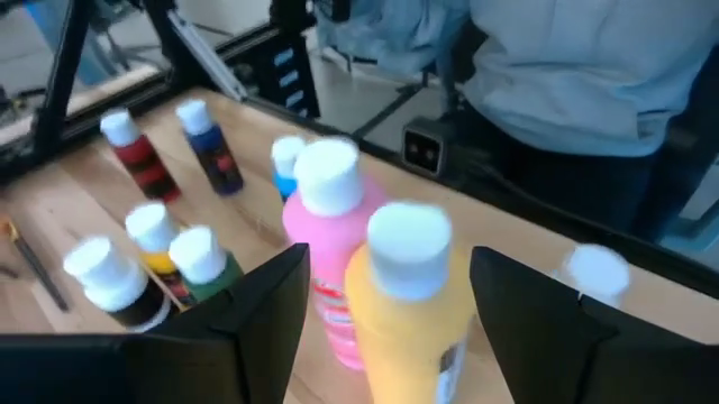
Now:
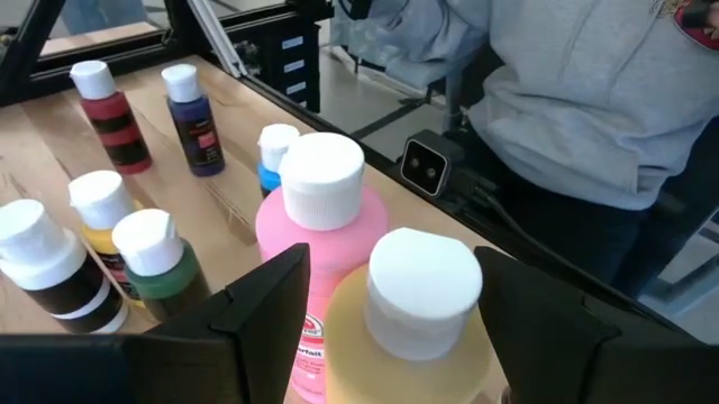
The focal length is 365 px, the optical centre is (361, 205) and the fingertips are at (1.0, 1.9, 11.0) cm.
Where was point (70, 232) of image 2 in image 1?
[132, 260]
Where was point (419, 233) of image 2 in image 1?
[405, 205]
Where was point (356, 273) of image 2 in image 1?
[364, 245]
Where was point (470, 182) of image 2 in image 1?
[465, 157]
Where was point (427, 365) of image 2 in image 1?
[425, 302]
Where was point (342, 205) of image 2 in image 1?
[348, 194]
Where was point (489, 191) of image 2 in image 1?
[484, 161]
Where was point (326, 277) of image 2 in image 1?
[344, 253]
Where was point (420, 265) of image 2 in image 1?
[410, 224]
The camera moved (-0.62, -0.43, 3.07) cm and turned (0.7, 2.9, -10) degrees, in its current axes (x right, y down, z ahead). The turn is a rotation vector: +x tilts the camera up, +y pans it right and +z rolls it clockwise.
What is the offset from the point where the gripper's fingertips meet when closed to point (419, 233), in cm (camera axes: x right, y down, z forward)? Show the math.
In image 1: (405, 205)
Lens distortion: small
With the camera's turn undone = (405, 205) rotated by (-0.7, -2.9, 10) degrees = (385, 215)
Disparity in x = 385 - 419 = -34 px
Pixels from centre = 385 - 361 = 24 px
Depth = (focal length · move right - pixels from centre · move ahead) / disparity = (365 · (-0.62) - 24 · 3.07) / (-34) = (-226.3 - 73.68) / (-34) = -299.98 / (-34) = 8.8 cm
Right of the camera = (x - centre x) · depth / focal length = (419 - 361) · 8.8 / 365 = 1.4 cm
Down from the camera = (y - centre y) · depth / focal length = (233 - 205) · 8.8 / 365 = 0.7 cm
Offset = (right, down, depth) - fingertips = (1.4, 0.7, 8.8) - (1.0, 1.9, 11.0) = (0.4, -1.2, -2.2) cm
Between the fingers? no
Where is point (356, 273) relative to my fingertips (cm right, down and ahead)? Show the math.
In image 1: (364, 245)
Lens distortion: small
With the camera's turn undone = (364, 245) rotated by (-0.7, -2.9, 10) degrees = (338, 248)
Disparity in y = 248 - 273 = -25 px
Pixels from centre = 248 - 205 = 43 px
Depth = (focal length · move down - pixels from centre · move ahead) / disparity = (365 · (-0.43) - 43 · 3.07) / (-25) = (-156.95 - 132.01) / (-25) = -288.96 / (-25) = 11.6 cm
Right of the camera = (x - centre x) · depth / focal length = (356 - 361) · 11.6 / 365 = -0.2 cm
Down from the camera = (y - centre y) · depth / focal length = (273 - 205) · 11.6 / 365 = 2.2 cm
Offset = (right, down, depth) - fingertips = (-0.2, 2.2, 11.6) - (1.0, 1.9, 11.0) = (-1.2, 0.3, 0.6) cm
Between the fingers? maybe
